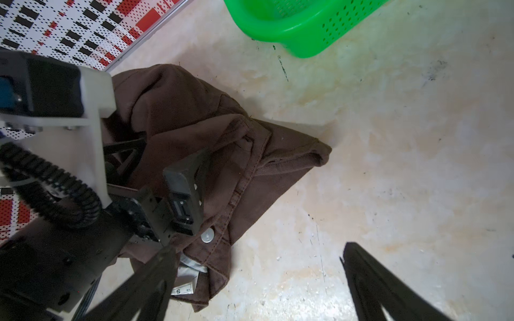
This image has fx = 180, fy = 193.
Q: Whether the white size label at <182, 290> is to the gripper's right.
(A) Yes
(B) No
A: (B) No
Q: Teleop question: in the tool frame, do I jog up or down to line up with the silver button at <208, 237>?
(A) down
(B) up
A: (A) down
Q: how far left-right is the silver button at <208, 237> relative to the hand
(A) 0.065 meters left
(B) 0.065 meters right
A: (A) 0.065 meters left
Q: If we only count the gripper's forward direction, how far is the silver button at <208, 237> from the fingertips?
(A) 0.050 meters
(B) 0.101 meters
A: (B) 0.101 meters
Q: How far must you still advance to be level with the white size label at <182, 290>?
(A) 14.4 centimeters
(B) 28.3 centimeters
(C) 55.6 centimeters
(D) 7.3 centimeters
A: (D) 7.3 centimeters
